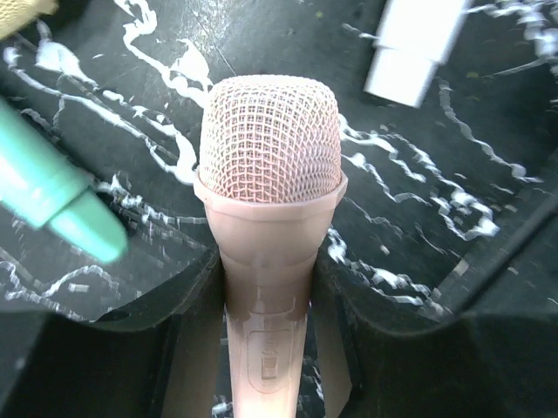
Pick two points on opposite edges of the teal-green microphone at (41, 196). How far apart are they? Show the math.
Real span ≈ 3.2 cm
Edge pixels: (22, 218), (71, 165)
Apparent span = √((71 - 22)² + (218 - 165)²) = 72 px
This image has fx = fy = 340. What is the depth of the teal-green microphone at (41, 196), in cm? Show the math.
Distance = focal length × real span / apparent span = 340 × 3.2 / 72 = 15.1 cm
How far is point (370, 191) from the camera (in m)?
0.195
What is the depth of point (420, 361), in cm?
4.8
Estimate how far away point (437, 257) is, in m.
0.216
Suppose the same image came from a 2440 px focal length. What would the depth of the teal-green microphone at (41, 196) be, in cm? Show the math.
Distance = focal length × real span / apparent span = 2440 × 3.2 / 72 = 108.4 cm
